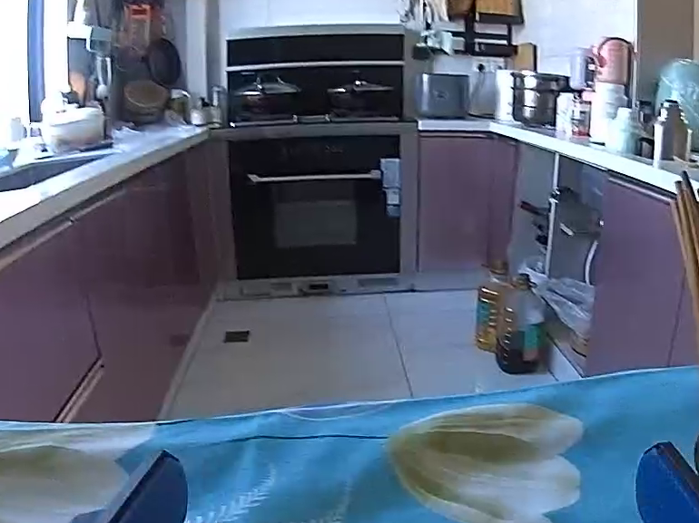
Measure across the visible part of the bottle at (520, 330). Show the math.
Physical size ~ 34.2 cm
Endpoints: (516, 373), (527, 278)
Size in the image = sqrt((527 - 516)**2 + (373 - 278)**2) = 96 px
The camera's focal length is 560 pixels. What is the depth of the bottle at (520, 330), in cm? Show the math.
Depth = focal length * physical size / size in the image = 560 * 34.2 / 96 = 199.5 cm
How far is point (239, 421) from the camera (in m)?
0.360
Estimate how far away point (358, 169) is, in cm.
238.0
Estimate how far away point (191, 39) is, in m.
2.494
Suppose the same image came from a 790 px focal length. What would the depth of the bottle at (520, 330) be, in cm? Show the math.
Depth = focal length * physical size / size in the image = 790 * 34.2 / 96 = 281.4 cm
